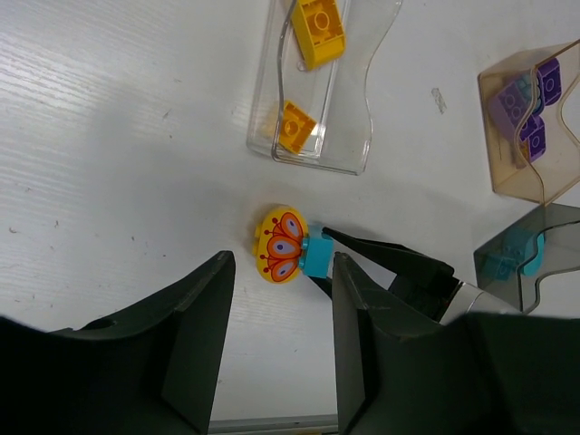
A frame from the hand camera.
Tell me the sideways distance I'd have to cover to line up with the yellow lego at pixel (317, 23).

right: 2.5 centimetres

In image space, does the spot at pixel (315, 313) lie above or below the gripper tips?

below

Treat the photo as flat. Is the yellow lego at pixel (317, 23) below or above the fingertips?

above

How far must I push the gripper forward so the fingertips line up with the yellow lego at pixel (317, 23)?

20.7 centimetres

